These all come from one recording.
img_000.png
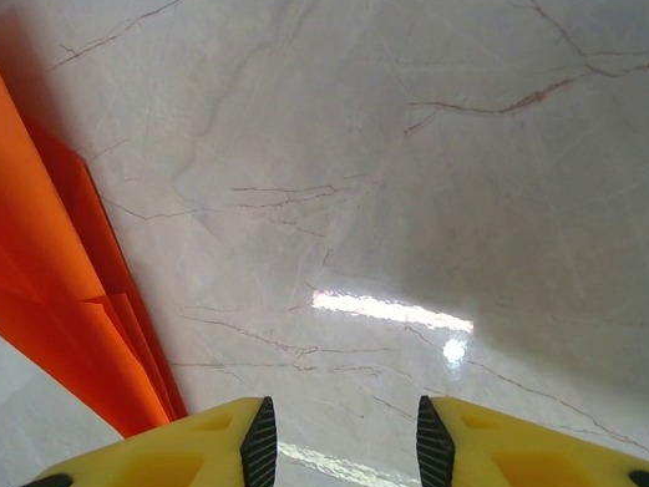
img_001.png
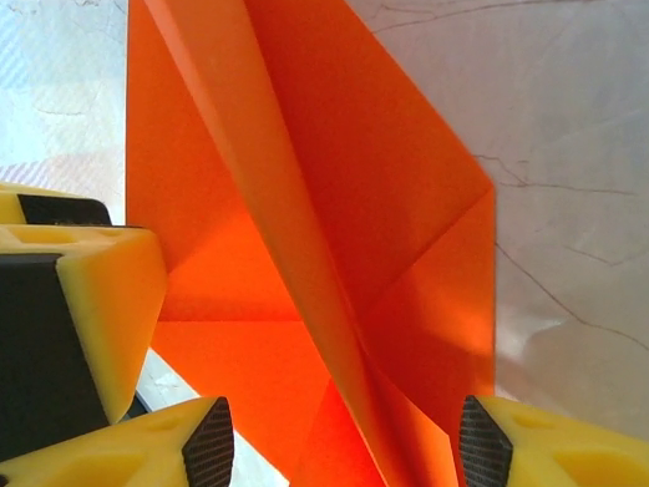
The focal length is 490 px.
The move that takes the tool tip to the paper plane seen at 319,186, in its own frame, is 6 mm left, 35 mm up and 34 mm forward.
